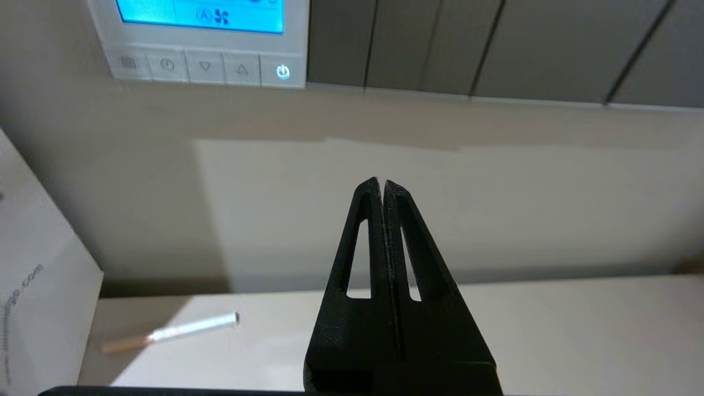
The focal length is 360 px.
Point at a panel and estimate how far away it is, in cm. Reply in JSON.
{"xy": [296, 32], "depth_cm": 15.5}
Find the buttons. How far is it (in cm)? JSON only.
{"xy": [203, 67], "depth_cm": 16.0}
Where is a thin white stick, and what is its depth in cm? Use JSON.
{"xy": [176, 331], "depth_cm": 24.9}
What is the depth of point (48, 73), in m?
0.17
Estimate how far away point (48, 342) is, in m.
0.21
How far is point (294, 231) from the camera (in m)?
0.27
